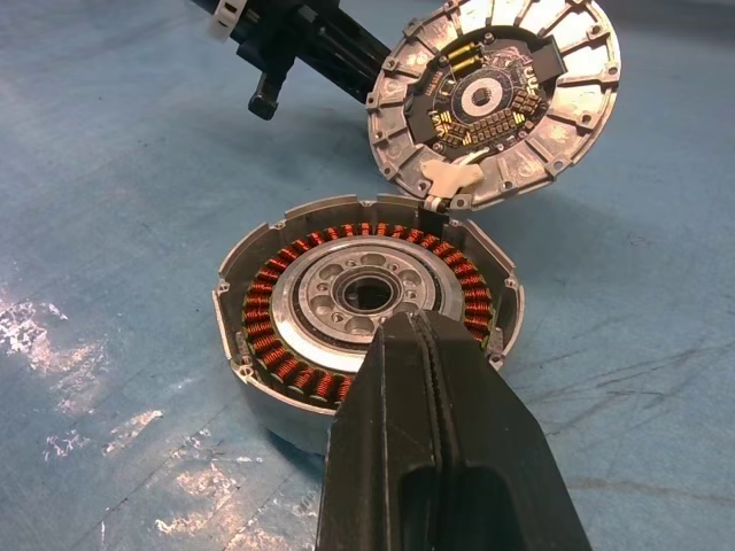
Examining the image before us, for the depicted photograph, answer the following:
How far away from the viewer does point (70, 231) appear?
223 mm

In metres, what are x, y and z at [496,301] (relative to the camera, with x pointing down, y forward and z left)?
(0.008, 0.152, -0.045)

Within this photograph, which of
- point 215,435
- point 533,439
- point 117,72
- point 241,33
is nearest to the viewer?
point 533,439

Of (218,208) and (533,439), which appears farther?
(218,208)

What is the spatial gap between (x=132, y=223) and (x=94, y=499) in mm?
137

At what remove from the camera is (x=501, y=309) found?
5.80 inches

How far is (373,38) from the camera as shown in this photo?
0.769 ft

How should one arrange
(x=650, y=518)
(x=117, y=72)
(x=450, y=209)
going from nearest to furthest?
(x=650, y=518) < (x=450, y=209) < (x=117, y=72)

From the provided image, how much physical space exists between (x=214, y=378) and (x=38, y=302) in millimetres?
92

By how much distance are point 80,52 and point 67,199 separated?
25.8 cm

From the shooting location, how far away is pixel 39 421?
15.0 centimetres

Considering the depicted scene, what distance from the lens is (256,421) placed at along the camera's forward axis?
0.15 meters

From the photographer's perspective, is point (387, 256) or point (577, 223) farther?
point (577, 223)

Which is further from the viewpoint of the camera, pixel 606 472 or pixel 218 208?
pixel 218 208

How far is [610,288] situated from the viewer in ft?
0.60

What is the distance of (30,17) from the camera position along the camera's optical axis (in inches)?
19.80

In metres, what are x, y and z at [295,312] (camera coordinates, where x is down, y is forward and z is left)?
(0.011, 0.142, 0.021)

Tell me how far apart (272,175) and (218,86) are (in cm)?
14.1

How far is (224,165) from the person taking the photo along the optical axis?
26.2 centimetres

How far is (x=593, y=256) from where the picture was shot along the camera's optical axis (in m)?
0.20

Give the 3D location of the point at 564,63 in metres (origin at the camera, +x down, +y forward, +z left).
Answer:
(-0.076, 0.161, -0.072)

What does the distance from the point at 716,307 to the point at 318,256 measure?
0.15 m
